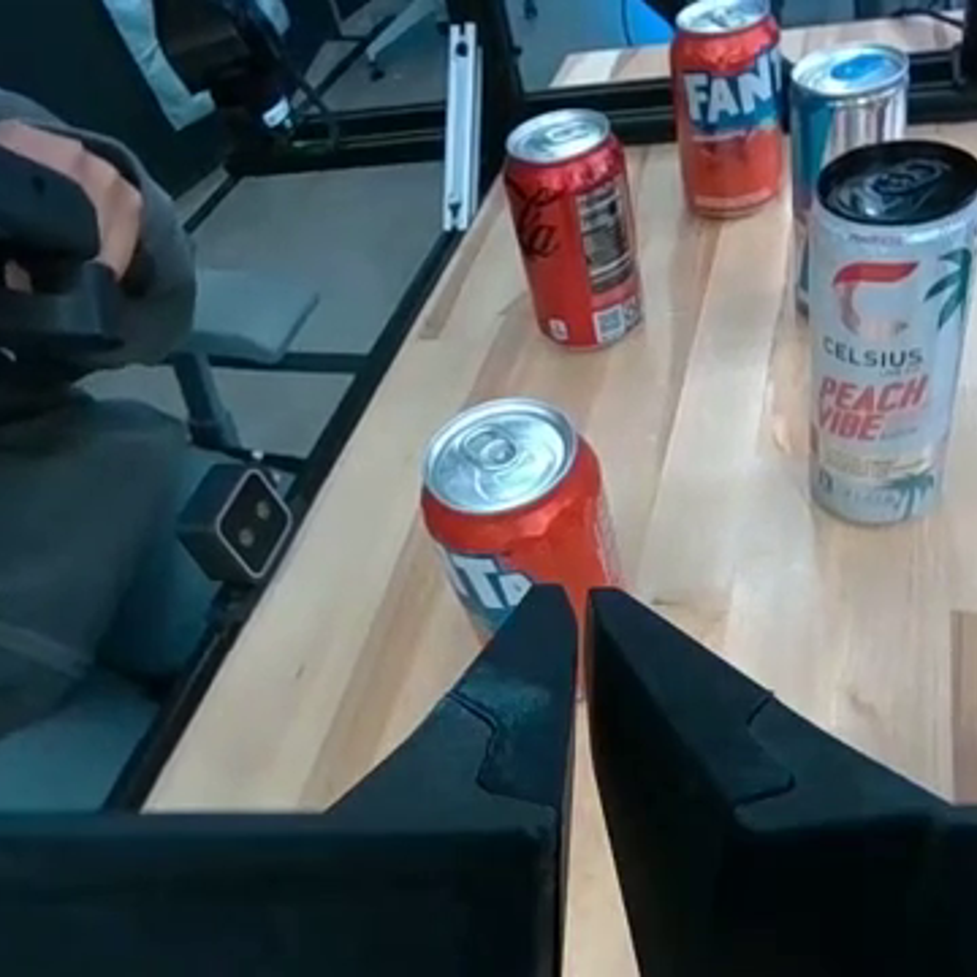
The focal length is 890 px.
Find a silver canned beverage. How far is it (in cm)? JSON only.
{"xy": [899, 215], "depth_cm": 29.4}
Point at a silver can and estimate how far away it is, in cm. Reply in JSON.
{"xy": [850, 80], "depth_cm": 41.0}
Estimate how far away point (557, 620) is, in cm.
9.3
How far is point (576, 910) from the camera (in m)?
0.312
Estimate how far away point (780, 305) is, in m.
0.517
